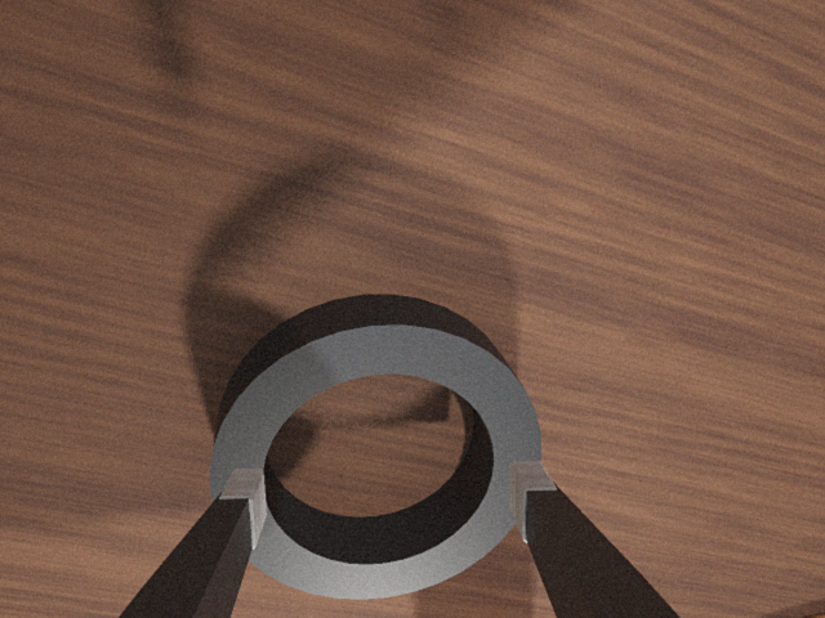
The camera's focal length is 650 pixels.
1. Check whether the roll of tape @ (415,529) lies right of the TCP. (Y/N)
Y
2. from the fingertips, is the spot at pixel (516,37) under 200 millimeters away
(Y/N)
Y
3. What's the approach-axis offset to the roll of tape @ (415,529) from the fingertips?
58 millimeters
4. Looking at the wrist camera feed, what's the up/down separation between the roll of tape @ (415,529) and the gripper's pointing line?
down by 44 millimeters
